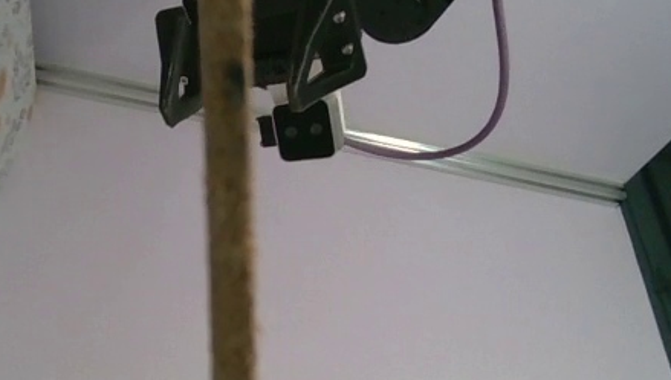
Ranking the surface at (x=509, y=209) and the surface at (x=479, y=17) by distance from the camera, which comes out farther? Probably the surface at (x=509, y=209).
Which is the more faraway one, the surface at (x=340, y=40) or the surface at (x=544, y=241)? The surface at (x=544, y=241) sits farther back.
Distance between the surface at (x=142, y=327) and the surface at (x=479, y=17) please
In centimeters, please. roughly 57.2 cm
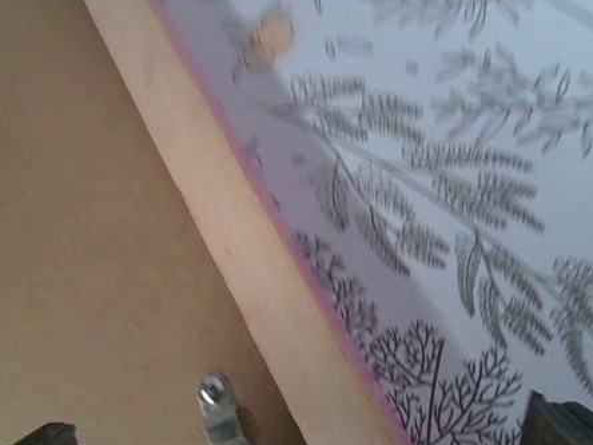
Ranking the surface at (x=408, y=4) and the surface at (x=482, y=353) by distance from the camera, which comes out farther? Probably the surface at (x=408, y=4).
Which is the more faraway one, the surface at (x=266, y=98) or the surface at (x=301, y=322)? The surface at (x=266, y=98) sits farther back.
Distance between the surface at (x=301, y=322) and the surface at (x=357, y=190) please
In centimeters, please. roughly 3.8 cm
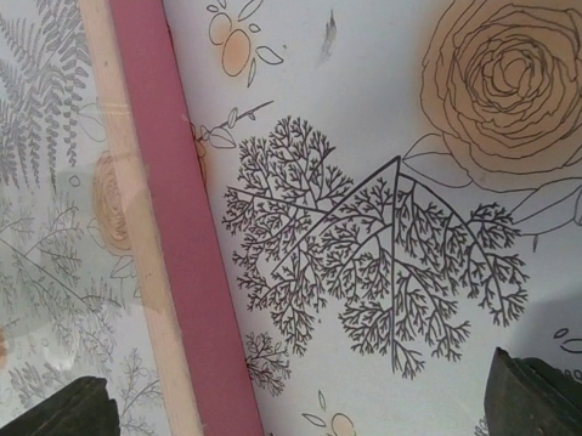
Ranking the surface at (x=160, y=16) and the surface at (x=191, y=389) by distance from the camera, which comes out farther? Probably the surface at (x=160, y=16).
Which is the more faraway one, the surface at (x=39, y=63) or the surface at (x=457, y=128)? The surface at (x=39, y=63) sits farther back.
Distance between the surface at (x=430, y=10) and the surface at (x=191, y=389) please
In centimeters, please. roughly 10.7 cm
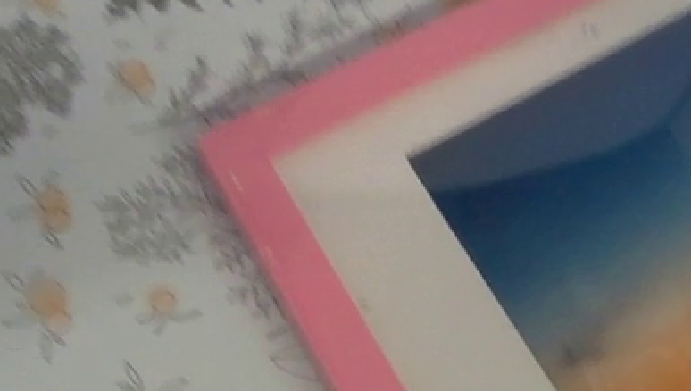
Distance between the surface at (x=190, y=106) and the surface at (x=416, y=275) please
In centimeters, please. roughly 11.0 cm
